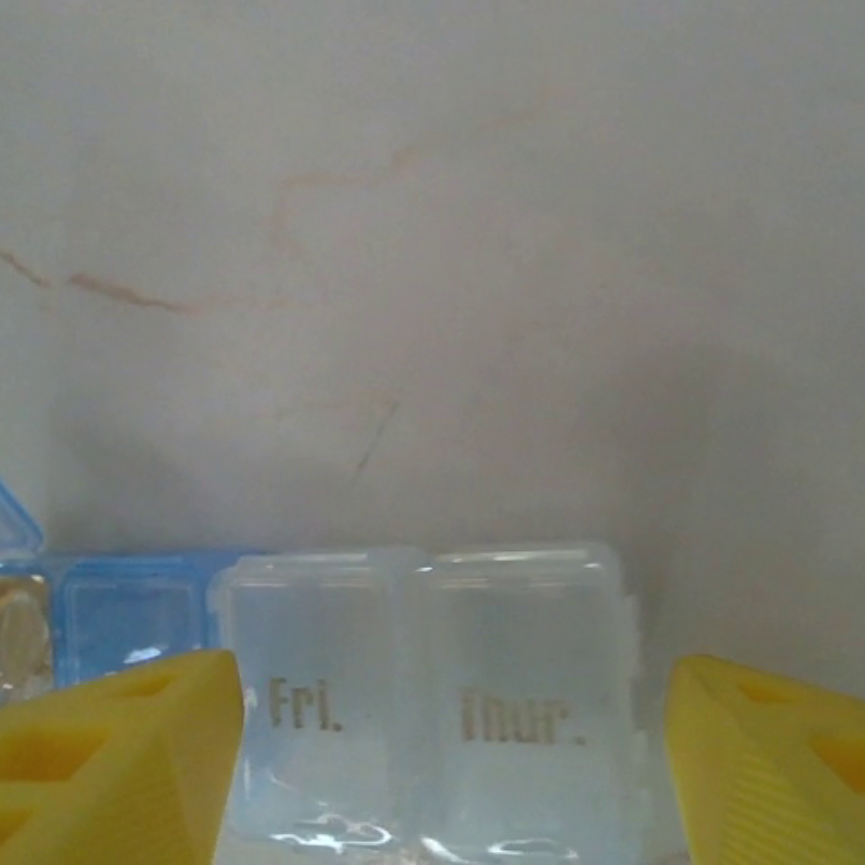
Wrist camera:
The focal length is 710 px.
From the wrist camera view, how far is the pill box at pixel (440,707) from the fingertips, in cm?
0.4 centimetres
